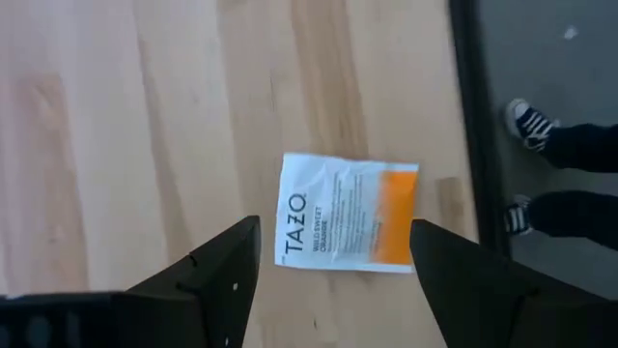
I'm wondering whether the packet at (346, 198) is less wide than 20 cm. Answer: yes
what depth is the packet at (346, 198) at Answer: It's roughly 20.2 cm from the lens.
